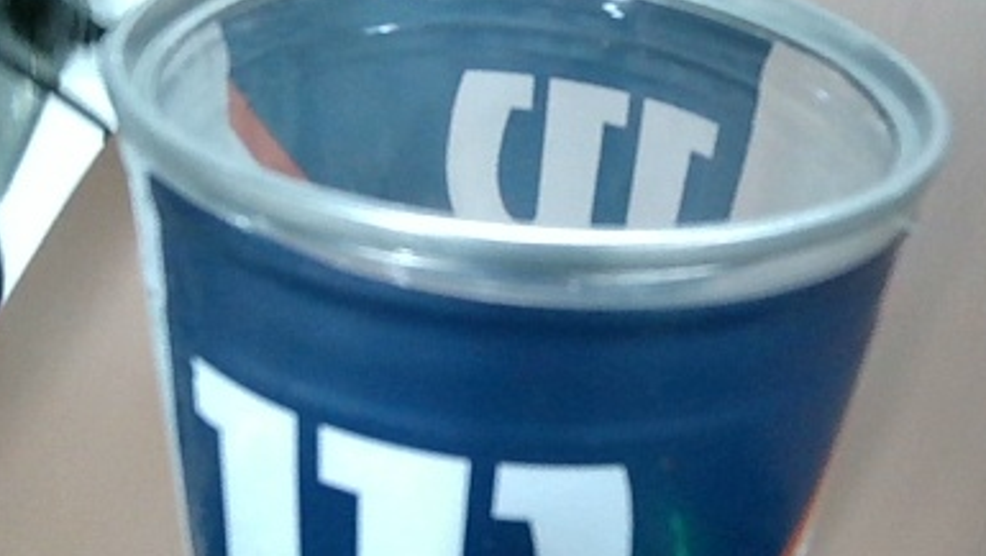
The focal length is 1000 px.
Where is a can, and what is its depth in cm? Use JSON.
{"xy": [493, 465], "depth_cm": 7.6}
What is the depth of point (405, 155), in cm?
13.8
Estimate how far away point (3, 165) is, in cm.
45.0
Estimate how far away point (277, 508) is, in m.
0.08
